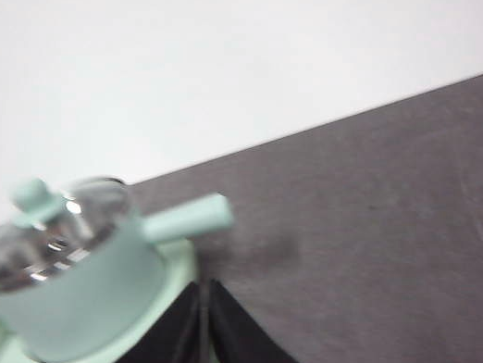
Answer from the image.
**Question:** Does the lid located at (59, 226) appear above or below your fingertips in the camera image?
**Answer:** above

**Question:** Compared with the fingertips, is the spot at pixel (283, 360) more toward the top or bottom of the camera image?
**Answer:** bottom

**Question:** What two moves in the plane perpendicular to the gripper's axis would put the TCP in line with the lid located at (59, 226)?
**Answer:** 4.9 inches to the left, then 3.4 inches down

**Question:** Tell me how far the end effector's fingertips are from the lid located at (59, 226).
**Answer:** 10.8 inches

